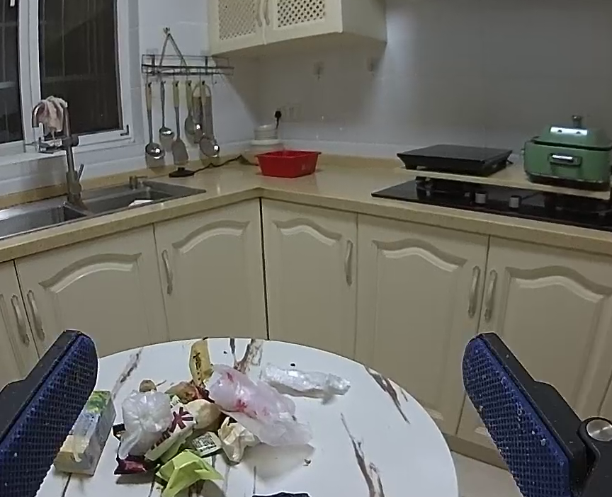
Which is nearer in depth, the spot at x=604, y=320 or the spot at x=433, y=355?
Options: the spot at x=433, y=355 | the spot at x=604, y=320
the spot at x=604, y=320
Which is nearer in depth, the spot at x=421, y=245 or the spot at x=535, y=495?
Options: the spot at x=421, y=245 | the spot at x=535, y=495
the spot at x=535, y=495
Which is nearer in depth, the spot at x=239, y=175 or the spot at x=71, y=209?
Options: the spot at x=239, y=175 | the spot at x=71, y=209
the spot at x=71, y=209
Tell me the distance from the camera to the spot at x=536, y=216.
Options: 1045 millimetres | 254 millimetres | 407 millimetres | 652 millimetres
1045 millimetres
What is the true 3D distance from the spot at x=71, y=209 to the spot at x=239, y=175?
Options: 457 millimetres | 706 millimetres
706 millimetres
